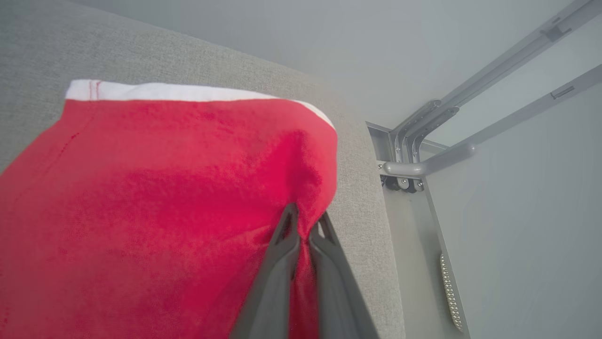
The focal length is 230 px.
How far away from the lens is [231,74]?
0.251 metres

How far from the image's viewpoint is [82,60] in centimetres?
17.8

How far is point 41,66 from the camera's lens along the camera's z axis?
0.161m

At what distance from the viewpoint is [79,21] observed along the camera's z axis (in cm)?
19.8

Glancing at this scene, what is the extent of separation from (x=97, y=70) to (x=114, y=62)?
0.053ft

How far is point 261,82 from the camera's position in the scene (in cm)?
26.8

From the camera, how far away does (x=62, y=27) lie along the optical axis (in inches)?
7.34

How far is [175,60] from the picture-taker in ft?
0.731

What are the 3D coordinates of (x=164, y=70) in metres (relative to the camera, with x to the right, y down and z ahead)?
(-0.124, -0.090, 0.210)

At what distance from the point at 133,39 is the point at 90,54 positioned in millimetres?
45

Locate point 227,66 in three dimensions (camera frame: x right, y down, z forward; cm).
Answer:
(-8.0, -11.3, 25.5)

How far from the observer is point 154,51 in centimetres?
21.7

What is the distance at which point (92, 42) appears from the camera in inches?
7.55

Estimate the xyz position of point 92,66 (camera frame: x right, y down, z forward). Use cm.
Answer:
(-16.7, -8.3, 18.0)

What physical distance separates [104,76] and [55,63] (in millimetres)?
33
